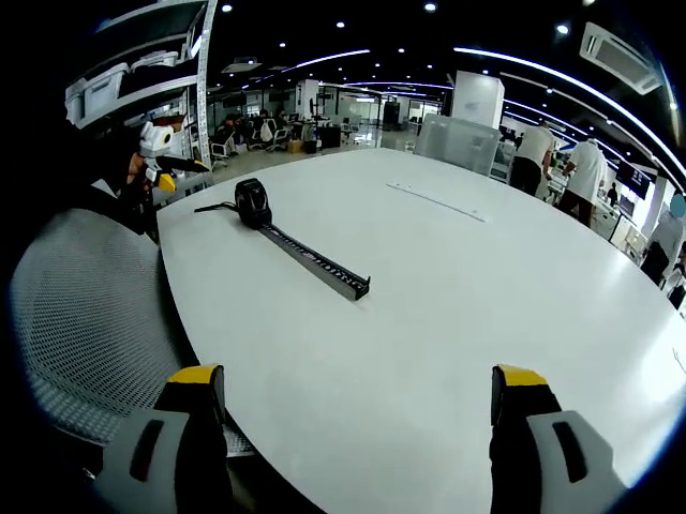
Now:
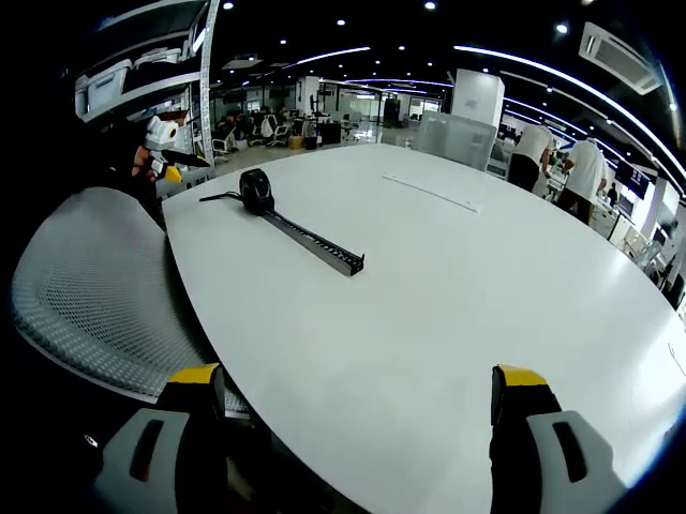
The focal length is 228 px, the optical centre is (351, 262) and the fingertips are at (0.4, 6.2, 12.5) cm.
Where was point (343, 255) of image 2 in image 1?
[347, 277]
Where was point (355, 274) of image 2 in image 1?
[359, 298]
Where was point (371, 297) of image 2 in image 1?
[375, 322]
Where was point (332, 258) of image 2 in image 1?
[335, 280]
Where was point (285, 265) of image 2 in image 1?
[284, 287]
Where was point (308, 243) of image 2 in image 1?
[308, 262]
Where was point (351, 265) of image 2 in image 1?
[355, 288]
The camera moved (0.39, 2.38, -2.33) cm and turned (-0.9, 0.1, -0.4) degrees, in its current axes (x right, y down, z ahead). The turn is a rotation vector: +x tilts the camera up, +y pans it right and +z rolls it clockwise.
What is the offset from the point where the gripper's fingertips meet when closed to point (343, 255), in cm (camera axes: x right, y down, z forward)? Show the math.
In image 1: (347, 277)
Lens distortion: small
Without the rotation = (347, 277) rotated by (0.9, -0.1, 0.4) degrees = (347, 273)
Parallax in y = 273 - 255 = 18 px
Pixels from centre = 273 - 262 = 11 px
Depth = (focal length × move down - pixels from centre × move ahead) / parallax = (228 × 2.38 - 11 × (-2.33)) / 18 = (542.64 - (-25.63)) / 18 = 568.27 / 18 = 31.6 cm
Right of the camera = (x - centre x) × depth / focal length = (343 - 351) × 31.6 / 228 = -1.1 cm
Down from the camera = (y - centre y) × depth / focal length = (255 - 262) × 31.6 / 228 = -1.0 cm
From the fingertips = (right, down, depth) - fingertips = (-1.1, -1.0, 31.6) - (0.4, 6.2, 12.5) = (-1.5, -7.2, 19.1) cm
Is that point where the fingertips would close? no
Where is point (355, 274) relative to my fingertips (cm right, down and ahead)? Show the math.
In image 1: (359, 298)
Lens distortion: small
Without the rotation = (359, 298) rotated by (0.9, -0.1, 0.4) degrees = (358, 294)
Parallax in y = 294 - 274 = 20 px
Pixels from centre = 294 - 262 = 32 px
Depth = (focal length × move down - pixels from centre × move ahead) / parallax = (228 × 2.38 - 32 × (-2.33)) / 20 = (542.64 - (-74.56)) / 20 = 617.2 / 20 = 30.9 cm
Right of the camera = (x - centre x) × depth / focal length = (355 - 351) × 30.9 / 228 = 0.5 cm
Down from the camera = (y - centre y) × depth / focal length = (274 - 262) × 30.9 / 228 = 1.6 cm
From the fingertips = (right, down, depth) - fingertips = (0.5, 1.6, 30.9) - (0.4, 6.2, 12.5) = (0.1, -4.6, 18.4) cm
Is that point where the fingertips would close? no
